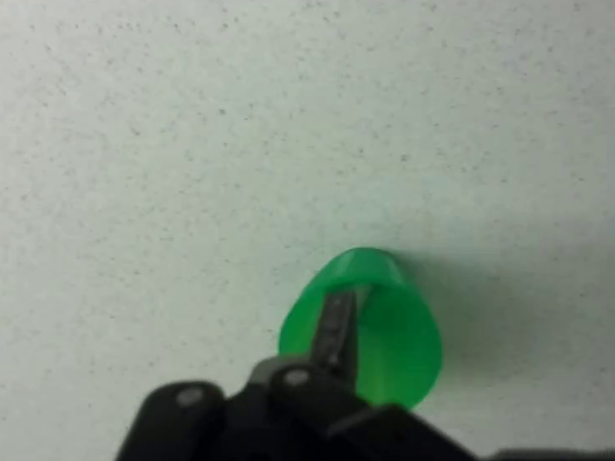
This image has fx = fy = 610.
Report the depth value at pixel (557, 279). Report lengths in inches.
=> 13.6 inches
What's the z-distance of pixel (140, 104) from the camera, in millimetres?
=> 348 millimetres
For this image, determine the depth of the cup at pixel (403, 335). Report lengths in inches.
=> 11.2 inches
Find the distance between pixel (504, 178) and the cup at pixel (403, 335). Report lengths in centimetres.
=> 11.3 centimetres
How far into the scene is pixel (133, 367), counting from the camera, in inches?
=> 15.7 inches
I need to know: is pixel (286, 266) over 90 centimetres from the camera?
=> no
